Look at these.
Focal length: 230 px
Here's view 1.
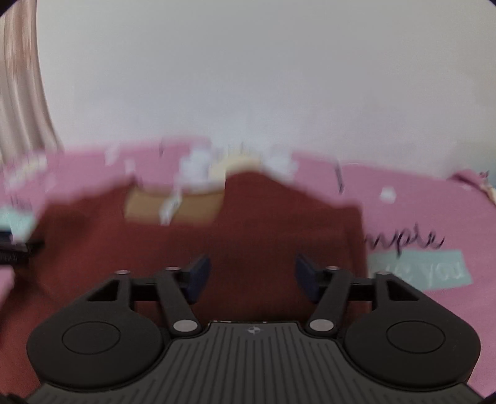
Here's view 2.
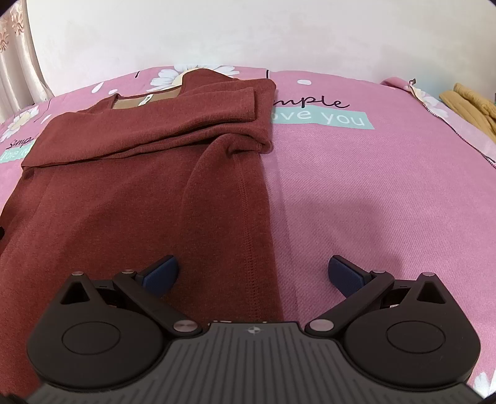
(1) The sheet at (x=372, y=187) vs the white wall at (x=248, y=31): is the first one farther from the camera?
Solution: No.
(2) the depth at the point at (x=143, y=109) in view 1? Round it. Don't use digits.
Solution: Fourteen inches.
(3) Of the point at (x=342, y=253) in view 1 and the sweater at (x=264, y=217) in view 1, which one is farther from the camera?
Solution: The sweater at (x=264, y=217) in view 1.
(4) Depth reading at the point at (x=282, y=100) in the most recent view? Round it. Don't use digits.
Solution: Twelve inches.
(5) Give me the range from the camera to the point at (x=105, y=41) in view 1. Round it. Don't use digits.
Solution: Eleven inches.
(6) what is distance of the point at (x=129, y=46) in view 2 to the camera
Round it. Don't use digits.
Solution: Fifteen inches.
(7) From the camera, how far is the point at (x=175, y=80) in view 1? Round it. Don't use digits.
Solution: Thirteen inches.
